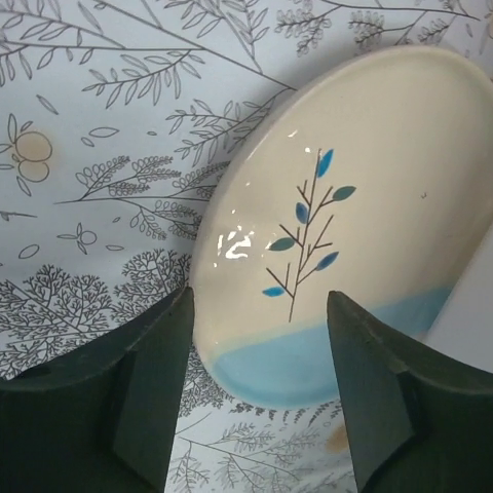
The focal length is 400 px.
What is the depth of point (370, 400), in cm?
9.0
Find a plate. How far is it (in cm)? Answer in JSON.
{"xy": [366, 192], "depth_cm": 19.8}
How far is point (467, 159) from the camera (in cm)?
22.5
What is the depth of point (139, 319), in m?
0.110
